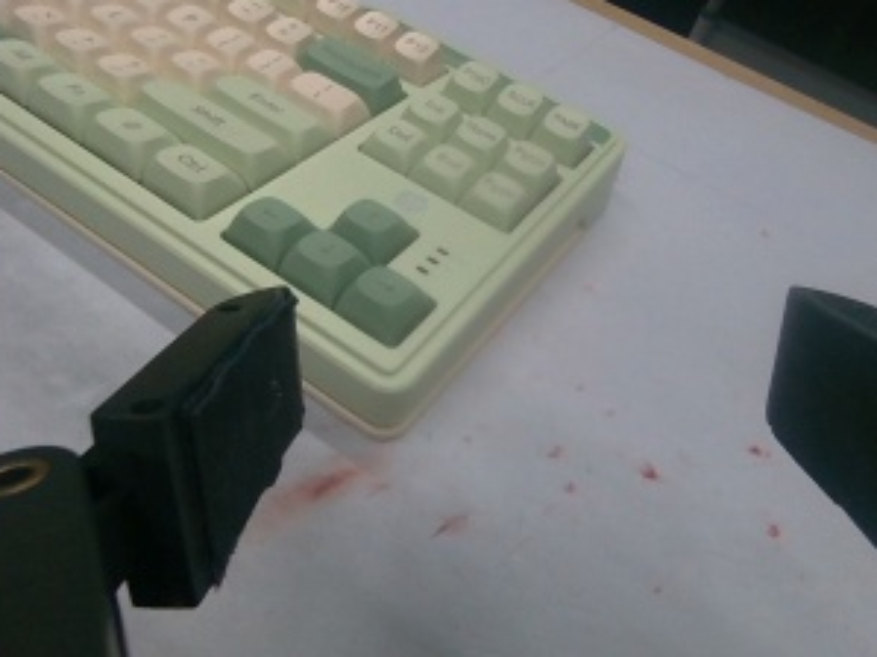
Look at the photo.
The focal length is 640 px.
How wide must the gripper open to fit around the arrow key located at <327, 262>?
17 millimeters
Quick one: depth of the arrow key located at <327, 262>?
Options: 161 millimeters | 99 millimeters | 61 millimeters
161 millimeters
